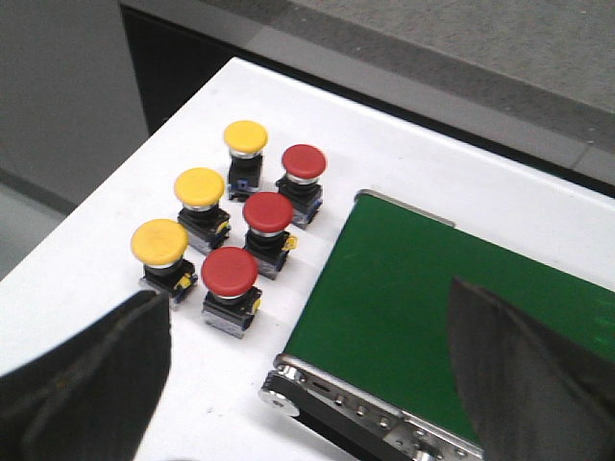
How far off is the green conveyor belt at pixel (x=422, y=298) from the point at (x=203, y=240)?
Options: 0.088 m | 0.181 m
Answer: 0.181 m
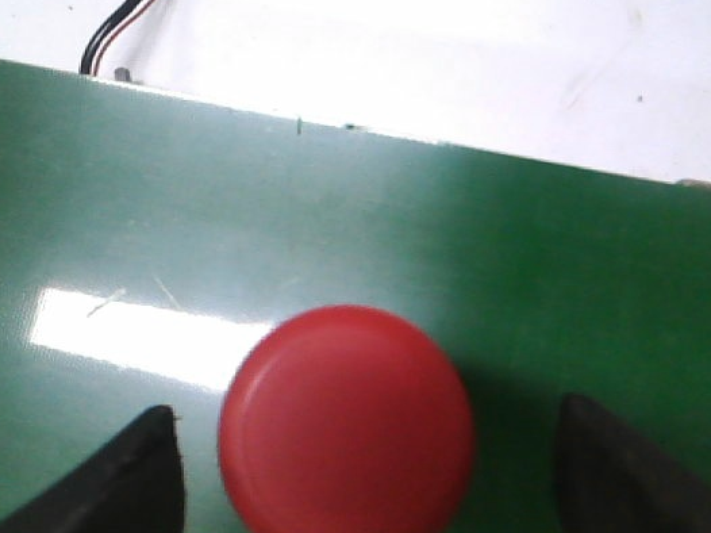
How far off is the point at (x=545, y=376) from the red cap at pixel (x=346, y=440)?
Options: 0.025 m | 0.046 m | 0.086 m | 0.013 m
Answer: 0.086 m
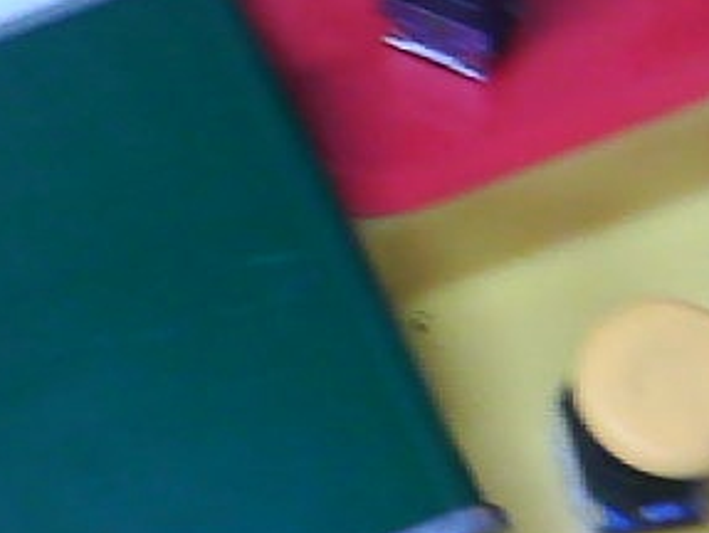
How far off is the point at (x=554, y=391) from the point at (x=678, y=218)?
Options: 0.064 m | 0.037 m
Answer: 0.064 m
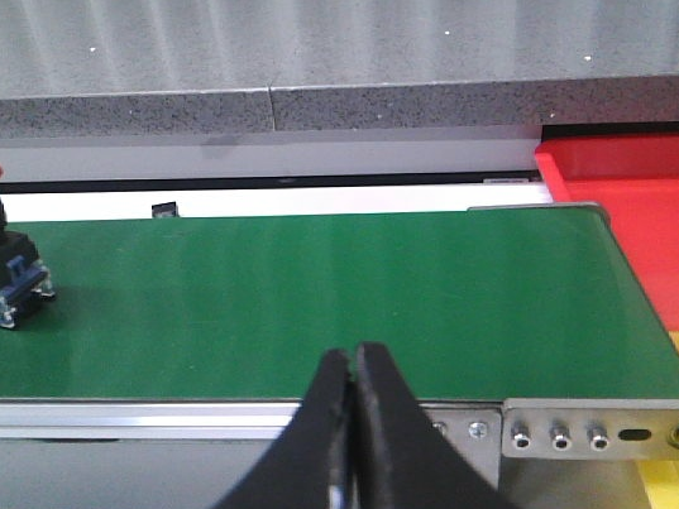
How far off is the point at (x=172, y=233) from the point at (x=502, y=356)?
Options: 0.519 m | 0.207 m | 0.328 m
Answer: 0.207 m
